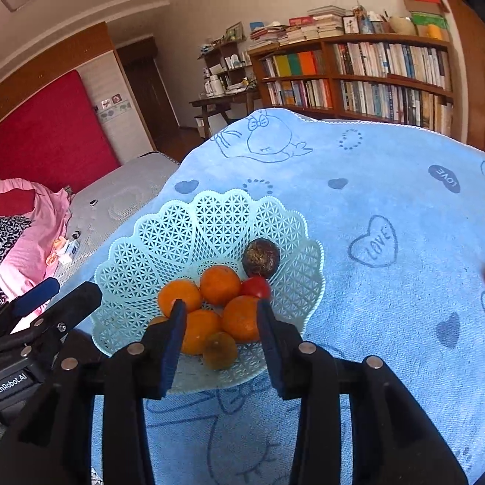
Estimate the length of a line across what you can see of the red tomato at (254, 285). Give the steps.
Physical span ≈ 2.6 cm
Opposite edges: (242, 283), (270, 289)
Span in the image = sqrt((270 - 242)^2 + (289 - 283)^2) = 29 px
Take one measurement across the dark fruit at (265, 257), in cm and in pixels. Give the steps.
Physical span ≈ 3.7 cm
Opposite edges: (242, 256), (279, 259)
Span in the image = sqrt((279 - 242)^2 + (259 - 256)^2) = 37 px
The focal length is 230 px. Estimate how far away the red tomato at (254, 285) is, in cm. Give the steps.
Depth = focal length * physical span / span in the image = 230 * 2.6 / 29 = 20.6 cm
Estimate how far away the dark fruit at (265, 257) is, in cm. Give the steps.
Depth = focal length * physical span / span in the image = 230 * 3.7 / 37 = 23.0 cm
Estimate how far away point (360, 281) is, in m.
0.190
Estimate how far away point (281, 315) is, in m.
0.178
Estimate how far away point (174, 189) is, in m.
0.326
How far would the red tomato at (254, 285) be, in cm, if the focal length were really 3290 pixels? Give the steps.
Depth = focal length * physical span / span in the image = 3290 * 2.6 / 29 = 295.0 cm
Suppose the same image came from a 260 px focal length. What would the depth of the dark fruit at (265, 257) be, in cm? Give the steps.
Depth = focal length * physical span / span in the image = 260 * 3.7 / 37 = 26.0 cm
